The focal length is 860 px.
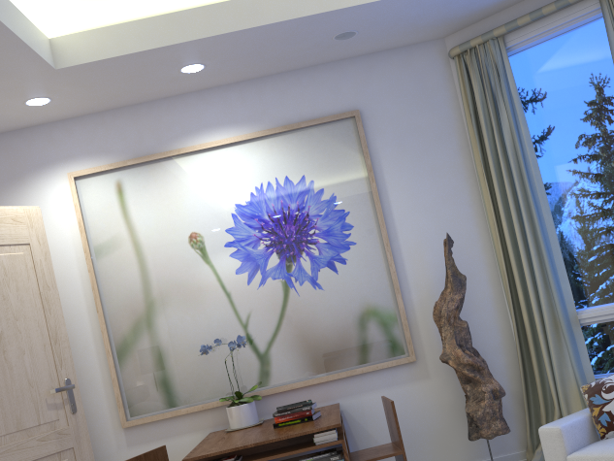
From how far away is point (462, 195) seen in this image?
4.88 metres

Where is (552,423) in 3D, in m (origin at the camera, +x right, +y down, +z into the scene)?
(1.01, 0.79, 3.44)

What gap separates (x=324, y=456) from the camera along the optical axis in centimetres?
392

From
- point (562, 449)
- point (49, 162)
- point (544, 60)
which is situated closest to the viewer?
point (562, 449)

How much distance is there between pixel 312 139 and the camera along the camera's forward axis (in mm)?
4930

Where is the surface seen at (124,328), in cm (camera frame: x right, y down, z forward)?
(-102, 55, 486)

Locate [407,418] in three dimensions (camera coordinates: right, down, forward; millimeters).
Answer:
(568, 1061, 4769)

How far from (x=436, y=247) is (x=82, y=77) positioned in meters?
2.08

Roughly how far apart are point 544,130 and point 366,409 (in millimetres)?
1830

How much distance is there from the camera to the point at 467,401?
459 centimetres

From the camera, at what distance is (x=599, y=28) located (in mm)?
4397

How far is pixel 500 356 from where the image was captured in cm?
479

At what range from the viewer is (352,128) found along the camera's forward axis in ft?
16.2

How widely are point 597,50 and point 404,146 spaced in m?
1.16

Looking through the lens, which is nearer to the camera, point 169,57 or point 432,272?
point 169,57

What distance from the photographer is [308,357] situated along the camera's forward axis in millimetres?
4810

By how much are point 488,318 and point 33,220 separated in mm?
2559

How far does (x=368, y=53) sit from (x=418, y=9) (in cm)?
63

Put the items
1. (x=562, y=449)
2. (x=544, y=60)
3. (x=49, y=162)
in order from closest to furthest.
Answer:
(x=562, y=449) < (x=544, y=60) < (x=49, y=162)

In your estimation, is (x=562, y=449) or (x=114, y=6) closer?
(x=562, y=449)

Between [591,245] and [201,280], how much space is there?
2151mm

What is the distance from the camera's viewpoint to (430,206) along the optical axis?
4.88 meters

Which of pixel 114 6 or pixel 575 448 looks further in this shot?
pixel 114 6
